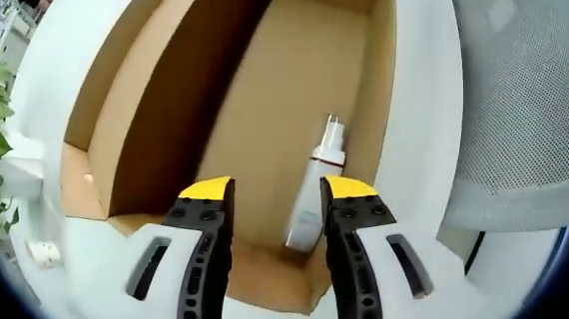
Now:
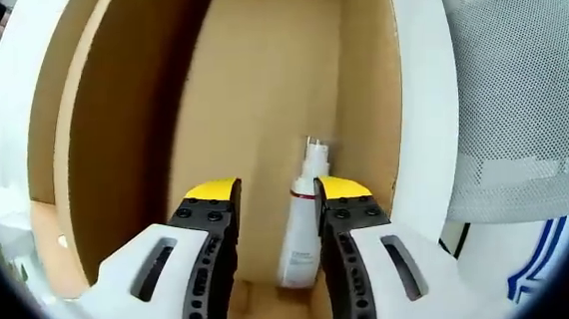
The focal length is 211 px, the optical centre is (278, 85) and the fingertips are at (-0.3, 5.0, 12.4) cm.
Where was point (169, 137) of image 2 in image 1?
[215, 111]
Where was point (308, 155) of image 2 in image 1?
[328, 130]
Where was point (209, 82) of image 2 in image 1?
[256, 72]
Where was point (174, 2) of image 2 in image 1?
[238, 5]
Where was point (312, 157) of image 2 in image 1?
[331, 132]
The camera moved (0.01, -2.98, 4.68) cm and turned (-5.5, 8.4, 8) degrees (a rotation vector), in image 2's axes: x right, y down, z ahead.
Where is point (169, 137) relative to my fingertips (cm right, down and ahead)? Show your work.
Same point in image 1: (215, 111)
Lens distortion: too large to triangulate
Depth by eye: about 15.1 cm
Right of the camera: about -8.9 cm
Down from the camera: about 4.2 cm
Offset = (right, down, depth) - fingertips = (-8.9, 4.2, 15.1) - (-0.3, 5.0, 12.4) = (-8.6, -0.8, 2.7) cm
Between the fingers? no
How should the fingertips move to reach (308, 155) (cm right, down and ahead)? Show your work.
Same point in image 1: (328, 130)
Lens distortion: small
With the camera's turn undone = (328, 130) rotated by (5.5, -8.4, -8) degrees = (300, 103)
Shift in y = 103 - 155 = -52 px
Pixels from centre = 103 - 85 = 18 px
Depth = (focal length * move down - pixels from centre * move ahead) / shift = (211 * (-2.98) - 18 * 4.68) / (-52) = (-628.78 - 84.24) / (-52) = -713.02 / (-52) = 13.7 cm
Right of the camera: about 2.1 cm
Down from the camera: about 4.8 cm
Offset = (right, down, depth) - fingertips = (2.1, 4.8, 13.7) - (-0.3, 5.0, 12.4) = (2.4, -0.2, 1.3) cm
Between the fingers? maybe
